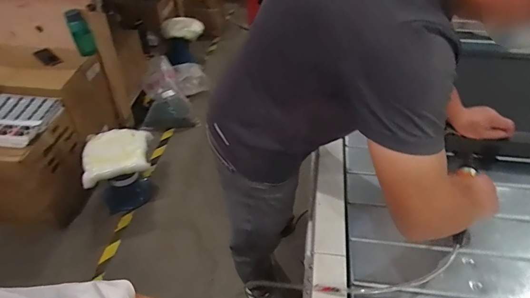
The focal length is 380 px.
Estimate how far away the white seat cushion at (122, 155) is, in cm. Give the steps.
Endpoints: (81, 160), (153, 137)
True size ≈ 33.1 cm
Size in pixels = √((153 - 81)² + (160 - 137)²) = 76 px
Distance = focal length × true size / size in pixels = 380 × 33.1 / 76 = 165.5 cm
